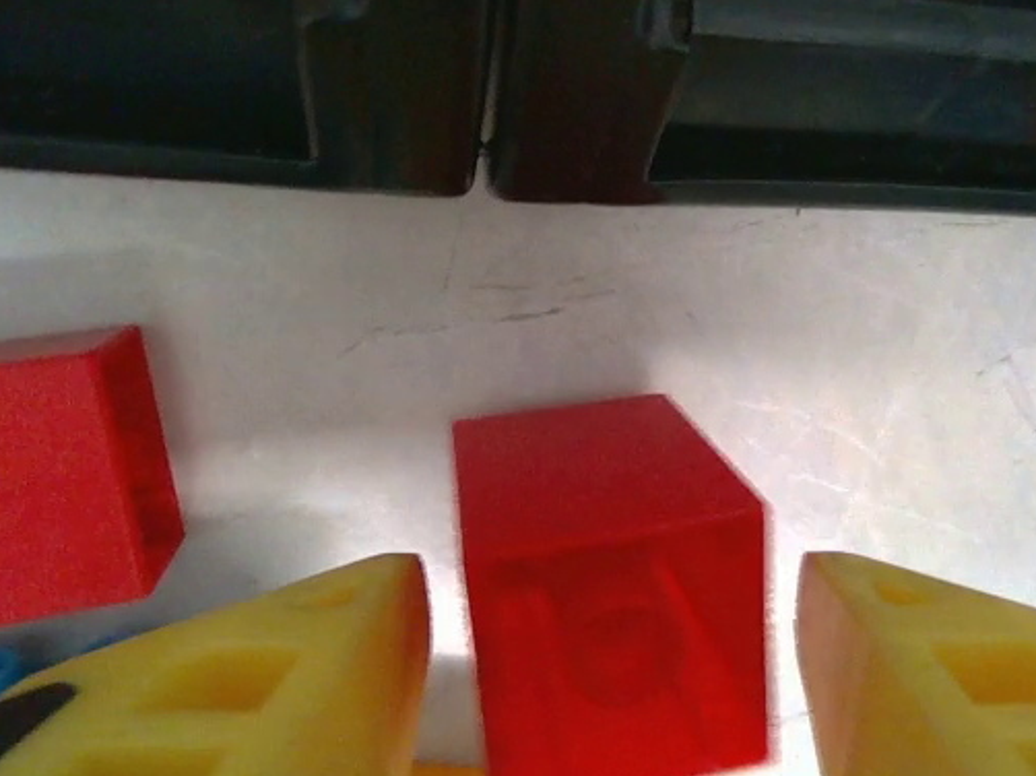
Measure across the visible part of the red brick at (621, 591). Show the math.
Real size ≈ 2.9 cm
Edges: (469, 603), (765, 580)
Size in pixels = sqrt((765 - 469)^2 + (603 - 580)^2) = 297 px
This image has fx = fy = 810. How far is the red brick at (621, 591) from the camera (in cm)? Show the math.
Distance from the camera = focal length * real size / size in pixels = 810 * 2.9 / 297 = 7.9 cm
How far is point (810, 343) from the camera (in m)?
0.13
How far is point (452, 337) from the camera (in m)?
0.12
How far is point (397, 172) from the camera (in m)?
0.08
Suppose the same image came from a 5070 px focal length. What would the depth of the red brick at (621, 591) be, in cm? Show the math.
Distance from the camera = focal length * real size / size in pixels = 5070 * 2.9 / 297 = 49.5 cm
